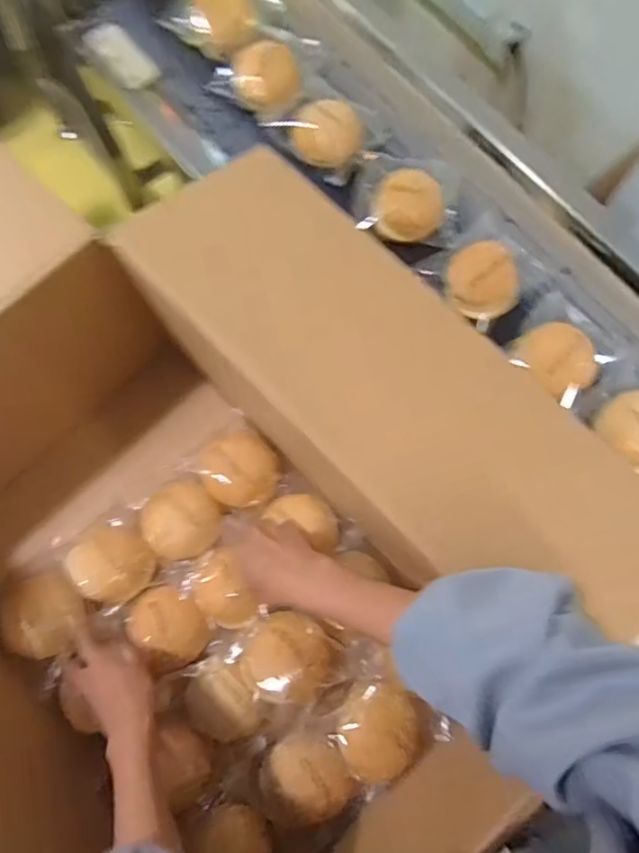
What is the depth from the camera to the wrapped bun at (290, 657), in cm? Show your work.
Edges: (239, 657), (342, 657)
Physical span across the line of sight ≈ 11.7 cm
Span in pixels = 342 − 239 = 103 px
Focal length ≈ 510 px
Distance = focal length × physical span / span in pixels = 510 × 11.7 / 103 = 57.9 cm
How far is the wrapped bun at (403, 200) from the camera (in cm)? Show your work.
Edges: (371, 205), (445, 205)
Physical span across the line of sight ≈ 10.4 cm
Span in pixels = 445 − 371 = 74 px
Distance = focal length × physical span / span in pixels = 510 × 10.4 / 74 = 71.7 cm
